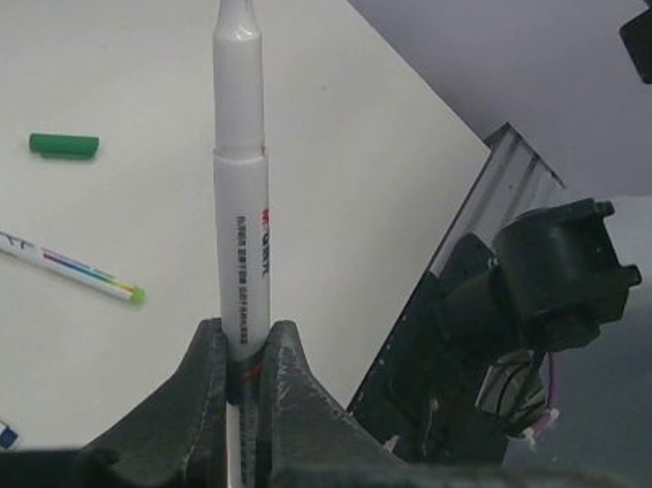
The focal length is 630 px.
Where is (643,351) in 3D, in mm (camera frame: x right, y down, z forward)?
(325, 110, 664)

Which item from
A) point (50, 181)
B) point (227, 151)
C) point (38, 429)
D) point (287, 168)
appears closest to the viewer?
point (227, 151)

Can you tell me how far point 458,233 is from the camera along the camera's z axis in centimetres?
58.4

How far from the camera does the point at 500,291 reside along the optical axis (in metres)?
0.454

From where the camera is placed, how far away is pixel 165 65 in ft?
1.538

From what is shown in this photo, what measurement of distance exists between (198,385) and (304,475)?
0.233 ft

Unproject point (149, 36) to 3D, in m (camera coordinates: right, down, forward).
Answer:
(-0.135, -0.160, 0.471)

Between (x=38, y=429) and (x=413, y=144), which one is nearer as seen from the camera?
(x=38, y=429)

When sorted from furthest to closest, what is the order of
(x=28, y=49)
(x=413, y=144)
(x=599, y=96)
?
(x=599, y=96)
(x=413, y=144)
(x=28, y=49)

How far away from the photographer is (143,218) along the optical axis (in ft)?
1.310

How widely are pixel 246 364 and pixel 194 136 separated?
1.174ft

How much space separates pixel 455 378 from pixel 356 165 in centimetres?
19.5

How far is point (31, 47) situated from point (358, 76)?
30.6 cm

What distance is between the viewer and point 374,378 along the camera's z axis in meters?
0.451

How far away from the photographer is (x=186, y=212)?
42.1 cm

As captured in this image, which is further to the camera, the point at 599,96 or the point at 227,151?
the point at 599,96

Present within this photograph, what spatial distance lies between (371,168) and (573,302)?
8.72 inches

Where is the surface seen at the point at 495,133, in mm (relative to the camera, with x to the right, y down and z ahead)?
(191, -126, 721)

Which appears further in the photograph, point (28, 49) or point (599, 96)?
point (599, 96)

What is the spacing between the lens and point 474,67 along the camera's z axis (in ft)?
2.255

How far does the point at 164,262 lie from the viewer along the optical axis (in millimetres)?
394

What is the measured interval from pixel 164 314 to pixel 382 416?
0.168 m

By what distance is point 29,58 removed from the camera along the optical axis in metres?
0.401
